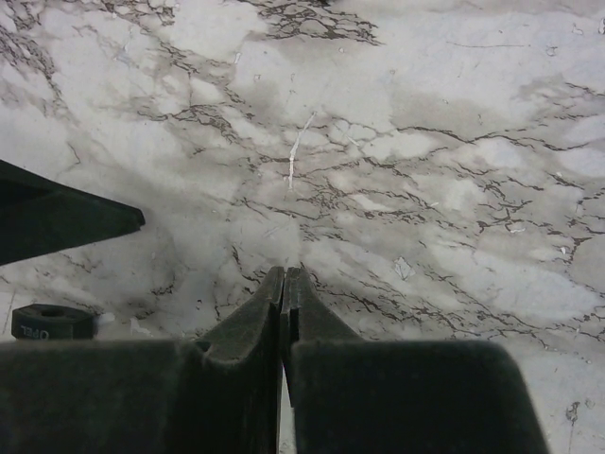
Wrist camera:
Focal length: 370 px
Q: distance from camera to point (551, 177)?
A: Maybe 17.2 cm.
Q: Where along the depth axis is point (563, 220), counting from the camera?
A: Estimated at 17.1 cm.
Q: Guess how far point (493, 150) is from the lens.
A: I'd estimate 17.8 cm.
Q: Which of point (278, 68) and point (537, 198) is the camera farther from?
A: Looks like point (278, 68).
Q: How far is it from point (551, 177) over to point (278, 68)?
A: Roughly 14.8 cm.
